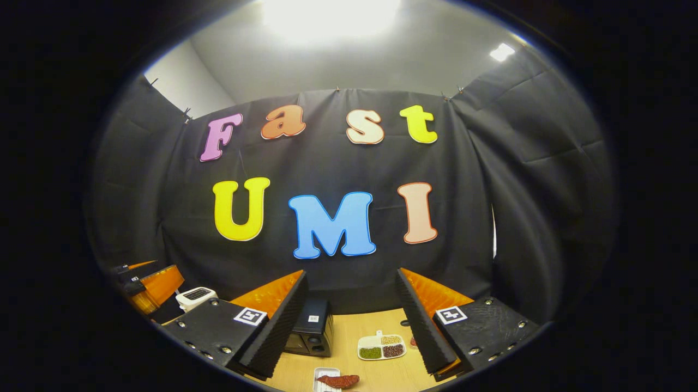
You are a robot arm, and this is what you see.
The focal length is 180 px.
Prompt: Guess how far the table at (376, 318) is from the lens. [cm] Just the number.
Response: 57.4

Prompt: Guess how far the surface at (287, 245) is from the lens. [cm] Just the number.
Response: 66.3

Prompt: Guess how far the surface at (328, 193) is from the lens. [cm] Just the number.
Response: 70.8

Prompt: Guess how far the surface at (473, 145) is from the lens. [cm] Just the number.
Response: 72.4

Prompt: Guess how far the surface at (258, 104) is from the lens. [cm] Just the number.
Response: 77.1

